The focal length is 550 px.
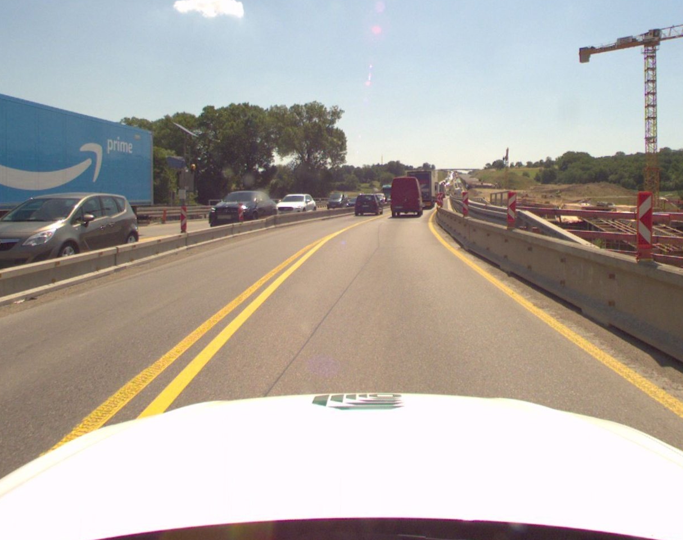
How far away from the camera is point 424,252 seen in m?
13.9

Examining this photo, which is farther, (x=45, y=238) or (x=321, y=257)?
(x=321, y=257)

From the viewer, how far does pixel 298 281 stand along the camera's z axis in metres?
9.41

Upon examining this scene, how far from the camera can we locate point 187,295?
332 inches

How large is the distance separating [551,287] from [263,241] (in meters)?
11.7

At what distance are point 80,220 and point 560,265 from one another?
927 cm

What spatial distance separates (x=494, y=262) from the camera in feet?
37.4

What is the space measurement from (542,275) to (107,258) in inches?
309

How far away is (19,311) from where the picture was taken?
24.8 feet

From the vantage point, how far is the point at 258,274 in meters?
10.5

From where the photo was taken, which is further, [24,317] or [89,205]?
[89,205]

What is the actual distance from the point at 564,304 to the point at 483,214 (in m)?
9.05

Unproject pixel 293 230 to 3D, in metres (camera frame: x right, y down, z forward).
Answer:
(-1.99, -1.74, 23.48)

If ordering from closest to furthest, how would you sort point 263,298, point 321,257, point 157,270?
point 263,298 < point 157,270 < point 321,257

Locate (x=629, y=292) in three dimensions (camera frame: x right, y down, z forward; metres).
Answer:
(3.04, 0.21, 5.76)

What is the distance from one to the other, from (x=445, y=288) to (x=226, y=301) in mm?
3326

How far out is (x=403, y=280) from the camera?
30.6 feet

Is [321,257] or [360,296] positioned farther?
[321,257]

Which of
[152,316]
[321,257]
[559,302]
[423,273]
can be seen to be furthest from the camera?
[321,257]

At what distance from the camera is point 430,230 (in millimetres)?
21479

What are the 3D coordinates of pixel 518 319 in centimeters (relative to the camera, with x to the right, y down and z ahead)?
(210, 56, 655)

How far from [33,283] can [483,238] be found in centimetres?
900

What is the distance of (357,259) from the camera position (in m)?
12.5
